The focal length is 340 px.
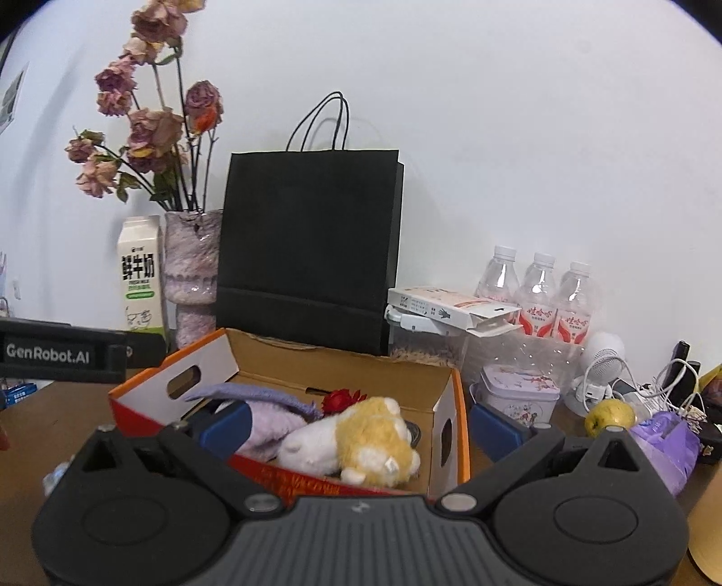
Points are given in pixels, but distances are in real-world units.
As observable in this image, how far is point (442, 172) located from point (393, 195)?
0.478ft

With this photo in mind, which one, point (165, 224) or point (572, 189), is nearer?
point (572, 189)

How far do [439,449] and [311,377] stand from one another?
20.4cm

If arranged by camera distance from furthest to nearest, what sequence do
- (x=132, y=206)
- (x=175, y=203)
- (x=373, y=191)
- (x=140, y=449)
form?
1. (x=132, y=206)
2. (x=175, y=203)
3. (x=373, y=191)
4. (x=140, y=449)

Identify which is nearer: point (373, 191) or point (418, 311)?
point (373, 191)

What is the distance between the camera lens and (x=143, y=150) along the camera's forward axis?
1.102ft

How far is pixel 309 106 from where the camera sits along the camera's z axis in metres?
0.469

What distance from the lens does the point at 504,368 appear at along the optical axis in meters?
0.443

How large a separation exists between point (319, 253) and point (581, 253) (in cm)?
40.0

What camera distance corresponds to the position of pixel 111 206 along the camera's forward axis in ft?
2.050

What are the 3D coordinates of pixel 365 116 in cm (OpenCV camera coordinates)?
(0.7, -33.1, 45.7)

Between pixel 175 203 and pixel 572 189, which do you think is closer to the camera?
pixel 572 189

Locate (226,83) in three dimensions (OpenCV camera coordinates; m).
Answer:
(-0.258, -0.465, 0.482)

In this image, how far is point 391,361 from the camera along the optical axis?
0.421m

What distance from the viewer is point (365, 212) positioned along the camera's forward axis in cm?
38.9

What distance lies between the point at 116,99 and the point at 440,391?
2.239ft

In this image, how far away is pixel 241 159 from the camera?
0.416m

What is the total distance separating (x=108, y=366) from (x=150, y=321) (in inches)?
17.90

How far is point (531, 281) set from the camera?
1.486ft

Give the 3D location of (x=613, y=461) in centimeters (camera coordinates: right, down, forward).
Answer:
(7.0, 3.8, 6.8)

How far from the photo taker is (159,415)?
31.5cm

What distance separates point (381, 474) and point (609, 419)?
0.317 metres

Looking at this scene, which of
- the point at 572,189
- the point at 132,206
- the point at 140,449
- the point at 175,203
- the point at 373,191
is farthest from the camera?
the point at 132,206
